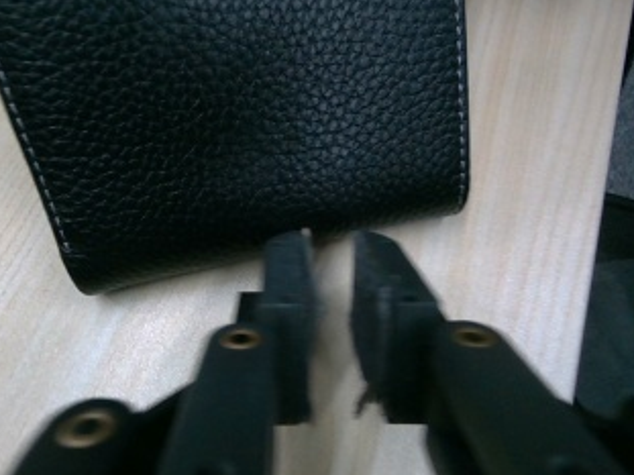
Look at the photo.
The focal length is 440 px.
[request] Can you tell how far the spot at [182, 21] is from the camera? Reply in plain English.
[reply] Looks like 3.3 in.
[request] how far away is the spot at [592, 380] from the camera in this shot
Reply in plain English.
[reply] 7.4 in, roughly.
[request] Compute the depth of the spot at [294, 164] in camera coordinates. Reply in plain English.
[reply] Roughly 3.8 in.
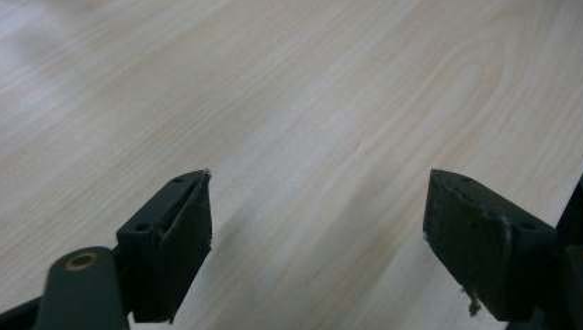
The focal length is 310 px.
[request] Can you tell how far the spot at [514, 292] is from the camera? Reply in plain English.
[reply] Looks like 2.5 in.
[request] how far away is the spot at [502, 295] from the camera in this shot
Reply in plain English.
[reply] 2.5 in, roughly.
[request] Compute the depth of the spot at [468, 278] in camera coordinates. Reply in plain English.
[reply] Roughly 3.0 in.
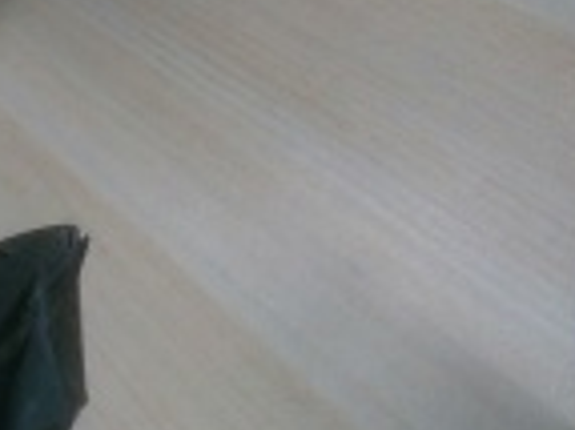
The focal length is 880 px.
[request] Can you tell how far the spot at [114, 174] is from the camera? Reply in plain English.
[reply] Looks like 7.2 in.
[request] how far away is the spot at [90, 102] from the camera in this shot
Reply in plain English.
[reply] 7.7 in, roughly.
[request] Compute the depth of the spot at [182, 138] in camera coordinates. Reply in plain English.
[reply] Roughly 7.2 in.
